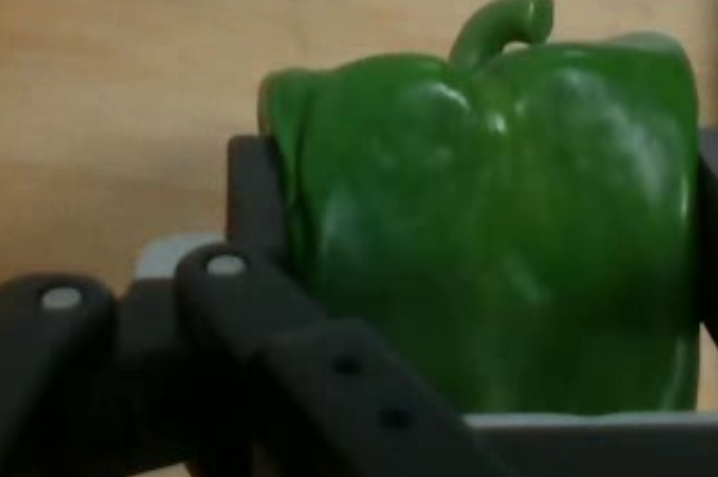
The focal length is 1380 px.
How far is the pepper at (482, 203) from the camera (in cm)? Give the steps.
Physical size ≈ 5.1 cm
Endpoints: (286, 205), (694, 201)
Size in the image = √((694 − 286)² + (205 − 201)²) = 408 px
Depth = focal length × physical size ÷ size in the image = 1380 × 5.1 ÷ 408 = 17.2 cm
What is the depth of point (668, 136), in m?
0.18
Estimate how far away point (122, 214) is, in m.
0.35
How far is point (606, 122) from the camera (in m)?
0.18
